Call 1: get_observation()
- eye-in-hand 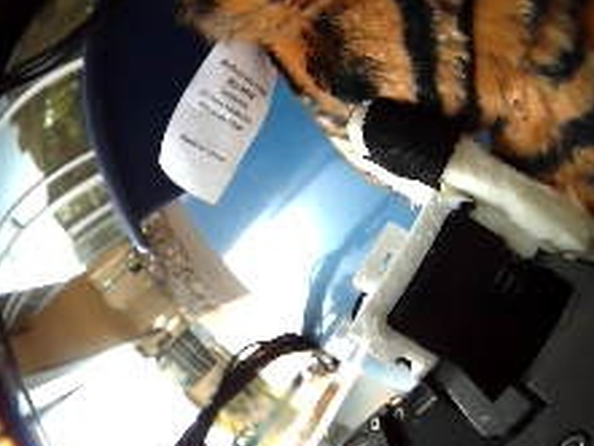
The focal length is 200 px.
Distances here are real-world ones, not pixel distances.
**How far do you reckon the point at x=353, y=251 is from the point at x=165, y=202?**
14.6 centimeters

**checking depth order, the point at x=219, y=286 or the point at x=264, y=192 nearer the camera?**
The point at x=264, y=192

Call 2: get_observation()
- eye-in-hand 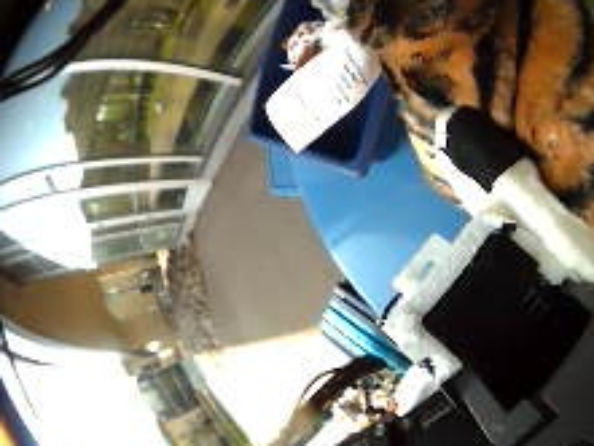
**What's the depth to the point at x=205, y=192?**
291.1 centimeters

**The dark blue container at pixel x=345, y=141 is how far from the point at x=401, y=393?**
50.8 centimeters

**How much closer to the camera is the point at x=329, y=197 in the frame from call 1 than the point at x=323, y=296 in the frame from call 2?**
136.9 centimeters

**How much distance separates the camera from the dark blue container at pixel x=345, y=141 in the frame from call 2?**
29.5 centimeters

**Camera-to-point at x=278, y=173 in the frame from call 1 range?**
14.8 centimeters

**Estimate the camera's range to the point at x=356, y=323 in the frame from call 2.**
41.0 centimeters

